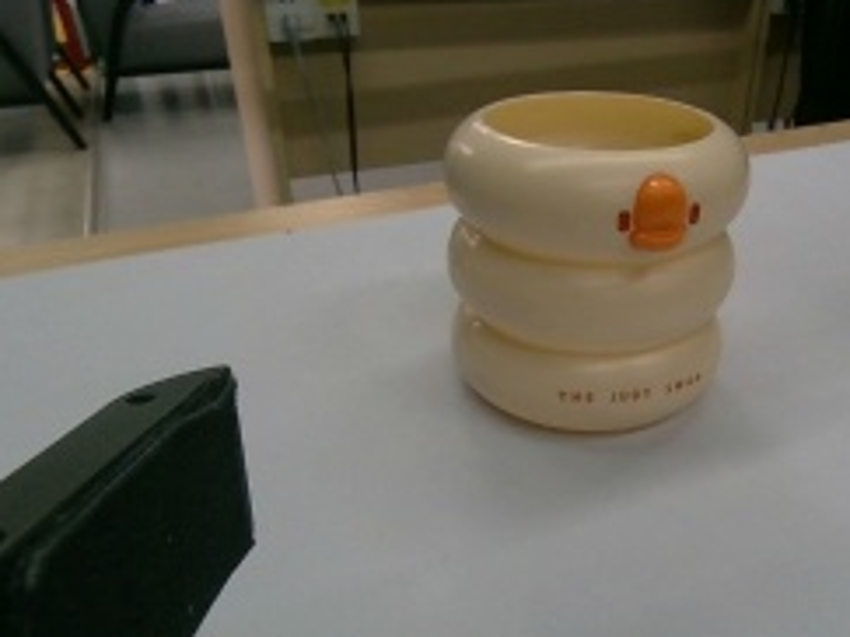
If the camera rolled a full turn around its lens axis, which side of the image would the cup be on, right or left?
right
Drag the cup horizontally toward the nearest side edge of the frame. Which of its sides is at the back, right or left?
left
